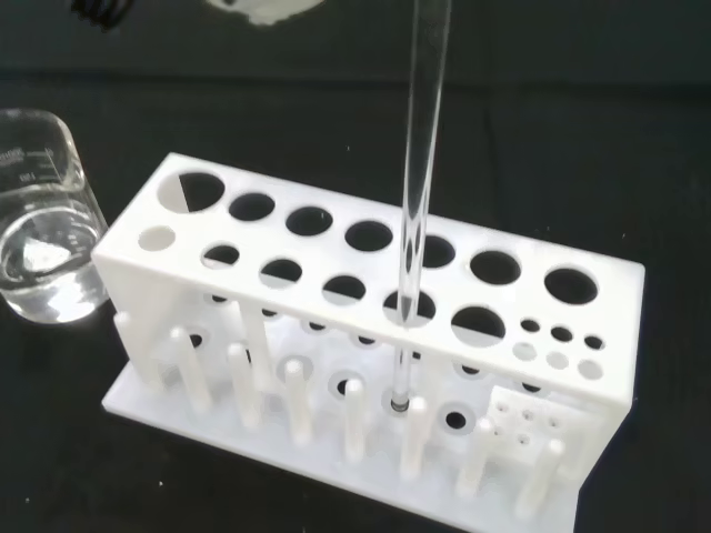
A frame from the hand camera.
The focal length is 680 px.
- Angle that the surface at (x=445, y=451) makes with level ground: 2 degrees
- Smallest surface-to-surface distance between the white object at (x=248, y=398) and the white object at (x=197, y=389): 2 centimeters
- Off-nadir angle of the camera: 40 degrees
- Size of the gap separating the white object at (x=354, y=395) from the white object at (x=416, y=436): 2 centimeters
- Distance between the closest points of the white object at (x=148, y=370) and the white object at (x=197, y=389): 2 centimeters
